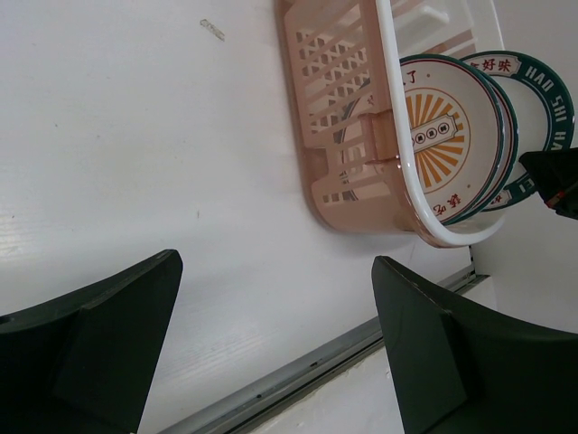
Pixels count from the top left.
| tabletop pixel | (135, 136) |
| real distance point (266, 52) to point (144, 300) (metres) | 0.394 |
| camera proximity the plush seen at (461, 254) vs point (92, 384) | not visible |
